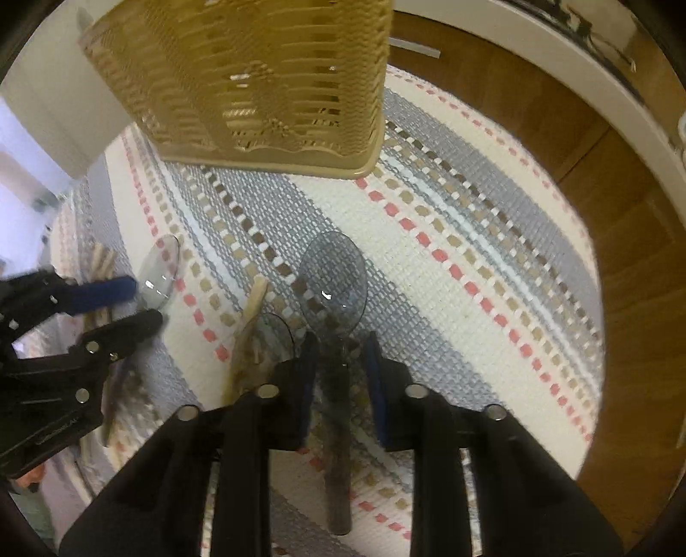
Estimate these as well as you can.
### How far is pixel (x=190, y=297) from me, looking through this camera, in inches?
5.5

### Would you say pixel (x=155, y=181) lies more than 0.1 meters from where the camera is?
yes

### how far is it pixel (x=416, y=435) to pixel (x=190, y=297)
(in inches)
5.5

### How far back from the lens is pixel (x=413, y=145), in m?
0.165

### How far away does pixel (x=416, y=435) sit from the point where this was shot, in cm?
6.4

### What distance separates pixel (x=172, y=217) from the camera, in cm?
15.7

